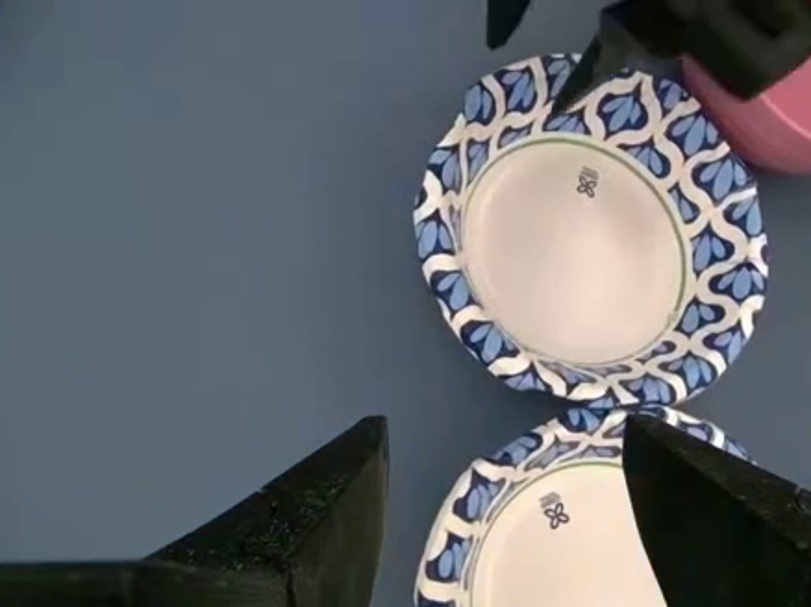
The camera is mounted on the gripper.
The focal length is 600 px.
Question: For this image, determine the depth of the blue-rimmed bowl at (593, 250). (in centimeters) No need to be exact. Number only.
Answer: 34

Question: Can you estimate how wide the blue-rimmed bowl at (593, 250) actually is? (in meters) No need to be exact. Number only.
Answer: 0.18

